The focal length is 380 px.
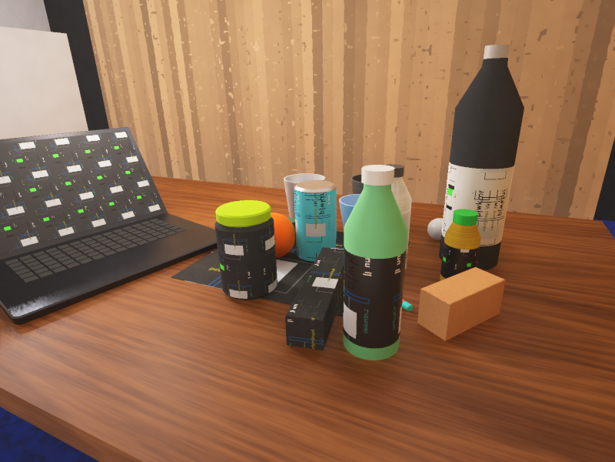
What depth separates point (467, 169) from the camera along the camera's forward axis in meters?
0.532

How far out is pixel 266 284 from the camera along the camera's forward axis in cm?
50.6

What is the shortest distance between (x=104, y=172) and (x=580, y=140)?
39.74 inches

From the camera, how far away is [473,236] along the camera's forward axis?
492 millimetres

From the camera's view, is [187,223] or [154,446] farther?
[187,223]

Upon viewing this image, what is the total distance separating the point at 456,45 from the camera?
861 millimetres

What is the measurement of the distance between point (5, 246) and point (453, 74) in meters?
0.961

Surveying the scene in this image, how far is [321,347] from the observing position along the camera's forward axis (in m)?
0.407

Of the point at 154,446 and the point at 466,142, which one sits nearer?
the point at 154,446

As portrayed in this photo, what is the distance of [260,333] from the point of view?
0.441 meters

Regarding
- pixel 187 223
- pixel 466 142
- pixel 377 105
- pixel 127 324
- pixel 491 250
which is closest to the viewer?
pixel 127 324

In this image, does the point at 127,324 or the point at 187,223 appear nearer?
the point at 127,324

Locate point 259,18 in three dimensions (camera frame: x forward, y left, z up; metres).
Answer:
(1.034, 0.131, 0.579)

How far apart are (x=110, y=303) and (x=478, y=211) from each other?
0.527 metres

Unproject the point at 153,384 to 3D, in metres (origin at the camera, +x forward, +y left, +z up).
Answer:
(0.370, 0.150, -0.150)

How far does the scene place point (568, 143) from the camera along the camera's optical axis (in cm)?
83.3

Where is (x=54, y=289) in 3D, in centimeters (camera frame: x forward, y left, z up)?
(52.4, 34.9, -8.1)

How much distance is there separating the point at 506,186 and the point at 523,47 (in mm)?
464

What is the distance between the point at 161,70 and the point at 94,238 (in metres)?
0.757

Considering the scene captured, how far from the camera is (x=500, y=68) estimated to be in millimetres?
498

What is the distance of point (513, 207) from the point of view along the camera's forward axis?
0.923 meters

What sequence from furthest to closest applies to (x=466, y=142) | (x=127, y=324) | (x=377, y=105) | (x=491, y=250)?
1. (x=377, y=105)
2. (x=491, y=250)
3. (x=466, y=142)
4. (x=127, y=324)

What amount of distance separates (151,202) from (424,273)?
58.5 centimetres
